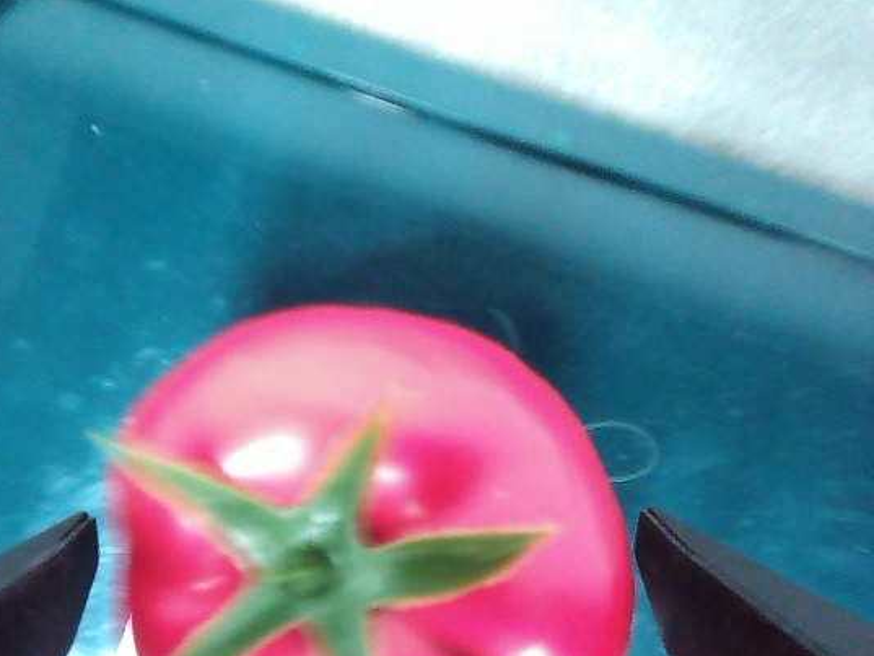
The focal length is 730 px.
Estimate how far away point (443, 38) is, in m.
0.151
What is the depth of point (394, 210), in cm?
15.2
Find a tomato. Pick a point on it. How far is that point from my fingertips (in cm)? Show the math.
Where the fingertips would meet: pixel (372, 535), depth ≈ 12.3 cm
Tomato: pixel (373, 523), depth ≈ 9.2 cm
Forward = object depth − fingertip depth = 9.2 − 12.3 = -3.1 cm
Right of the fingertips ≈ 0.0 cm
Down from the fingertips ≈ -0.9 cm
Straight-line distance = √(forward² + right² + down²) = √((-3.1)² + 0.0² + (-0.9)²) = 3.2 cm
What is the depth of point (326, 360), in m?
0.095
